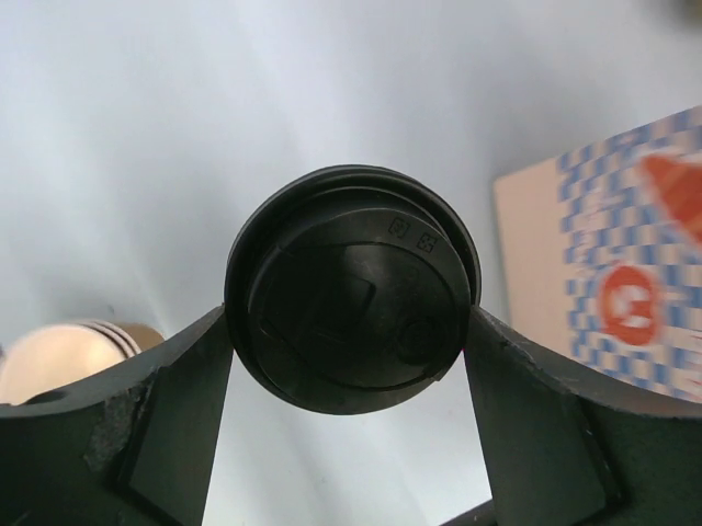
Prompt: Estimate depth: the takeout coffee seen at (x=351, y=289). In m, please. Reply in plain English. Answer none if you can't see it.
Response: Close to 0.128 m.

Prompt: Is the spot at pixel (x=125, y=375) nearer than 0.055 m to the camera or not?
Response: No.

